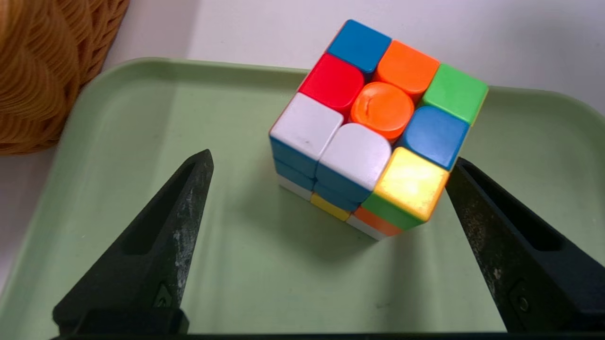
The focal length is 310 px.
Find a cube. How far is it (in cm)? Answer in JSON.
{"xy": [404, 100], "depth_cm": 10.3}
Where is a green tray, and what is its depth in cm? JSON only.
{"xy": [290, 274], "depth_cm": 13.8}
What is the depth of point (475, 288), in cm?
13.7
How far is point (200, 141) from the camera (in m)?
0.16
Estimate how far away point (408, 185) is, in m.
0.09
